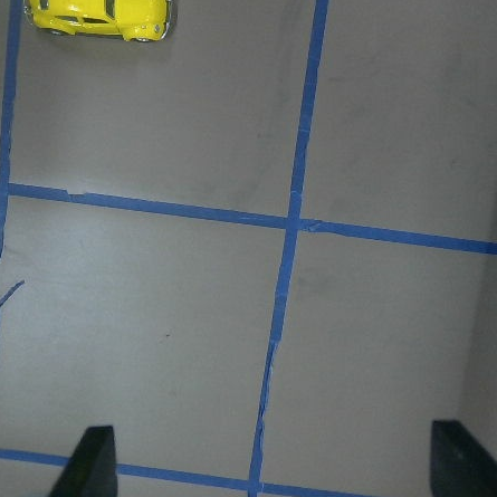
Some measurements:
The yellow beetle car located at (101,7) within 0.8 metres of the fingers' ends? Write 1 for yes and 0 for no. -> 1
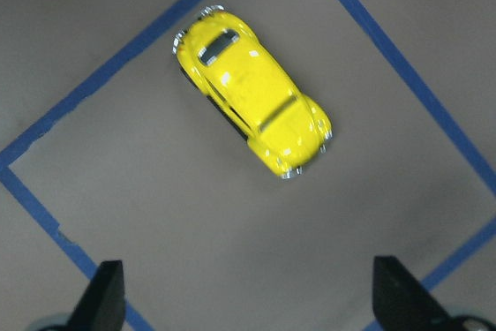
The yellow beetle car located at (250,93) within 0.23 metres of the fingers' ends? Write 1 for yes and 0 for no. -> 1
